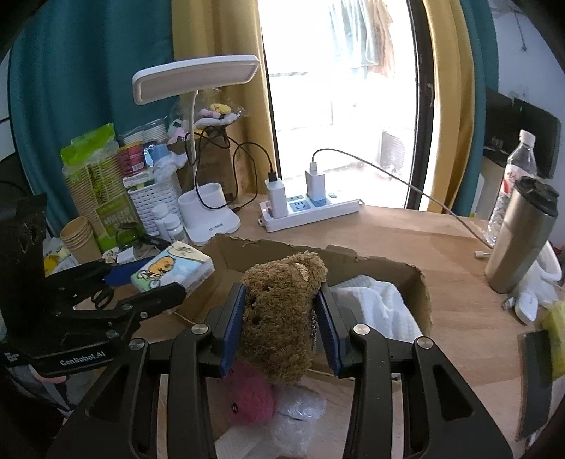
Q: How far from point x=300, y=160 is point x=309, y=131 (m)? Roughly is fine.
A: 0.30 meters.
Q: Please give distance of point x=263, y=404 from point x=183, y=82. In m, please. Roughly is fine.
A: 0.33 meters.
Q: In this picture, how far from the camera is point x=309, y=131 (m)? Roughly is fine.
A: 1.84 meters.
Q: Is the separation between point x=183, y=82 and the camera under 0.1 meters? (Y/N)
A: N.
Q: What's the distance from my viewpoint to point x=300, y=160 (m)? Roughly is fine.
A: 2.01 meters.
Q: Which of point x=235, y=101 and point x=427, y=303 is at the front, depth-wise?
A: Point x=427, y=303.
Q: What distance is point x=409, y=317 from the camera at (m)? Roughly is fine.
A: 0.16 meters.
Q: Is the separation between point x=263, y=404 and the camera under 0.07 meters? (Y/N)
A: N.
